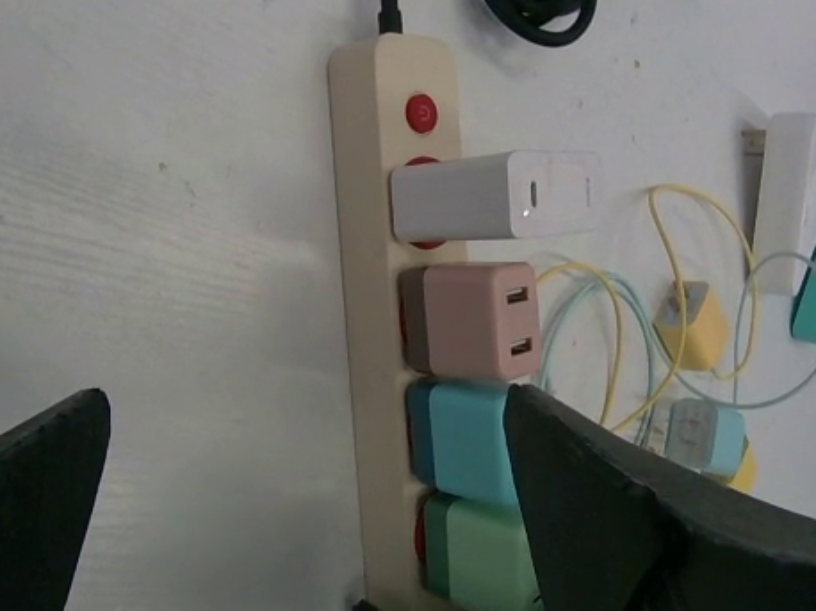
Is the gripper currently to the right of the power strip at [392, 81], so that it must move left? no
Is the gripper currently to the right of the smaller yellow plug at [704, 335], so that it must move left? no
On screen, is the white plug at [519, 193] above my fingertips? yes
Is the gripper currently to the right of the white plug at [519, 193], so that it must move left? no
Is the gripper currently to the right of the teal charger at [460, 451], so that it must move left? no
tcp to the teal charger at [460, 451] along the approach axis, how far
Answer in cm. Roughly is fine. about 4 centimeters
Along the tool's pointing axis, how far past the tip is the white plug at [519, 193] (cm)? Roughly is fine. about 9 centimeters
